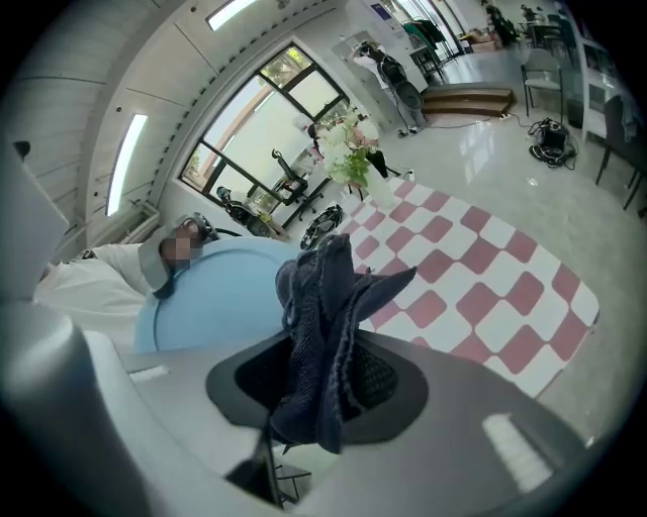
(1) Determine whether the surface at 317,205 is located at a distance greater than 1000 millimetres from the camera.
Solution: Yes
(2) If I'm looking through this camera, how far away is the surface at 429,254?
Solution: 35.4 centimetres
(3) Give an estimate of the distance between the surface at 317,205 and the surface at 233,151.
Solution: 216.0 centimetres
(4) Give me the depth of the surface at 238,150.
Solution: 261.7 centimetres
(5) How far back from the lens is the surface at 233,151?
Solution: 260.0 centimetres
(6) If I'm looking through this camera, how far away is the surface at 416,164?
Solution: 158.3 centimetres
